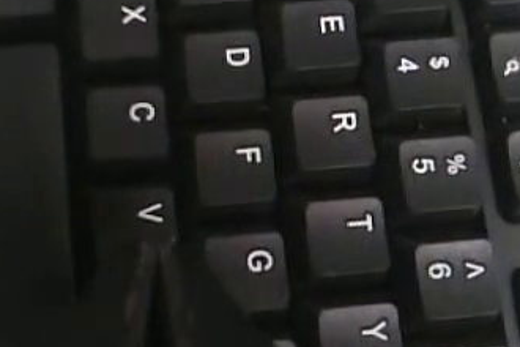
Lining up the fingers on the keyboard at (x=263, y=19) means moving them 2.2 cm right and 4.0 cm up.
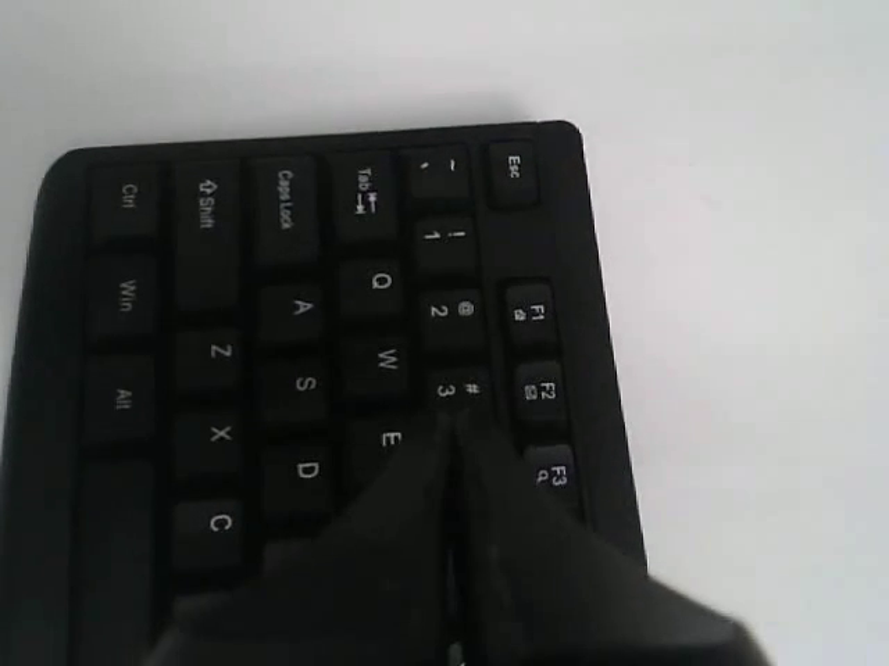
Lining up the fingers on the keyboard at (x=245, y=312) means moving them 4.8 cm left and 1.6 cm up.
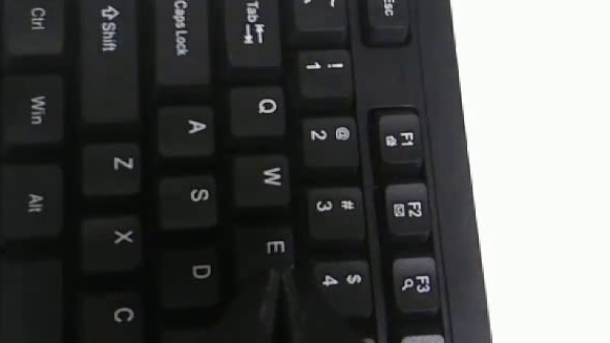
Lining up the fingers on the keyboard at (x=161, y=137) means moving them 3.0 cm left and 3.9 cm up.
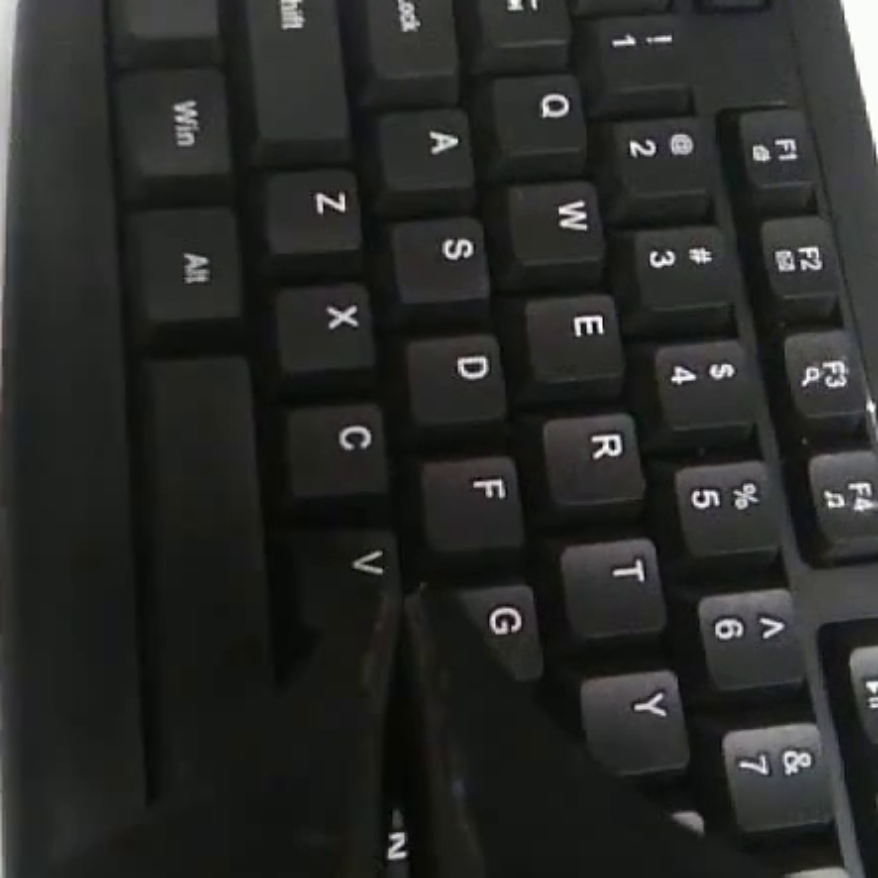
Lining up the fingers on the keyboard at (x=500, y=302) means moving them 1.7 cm right and 4.0 cm up.
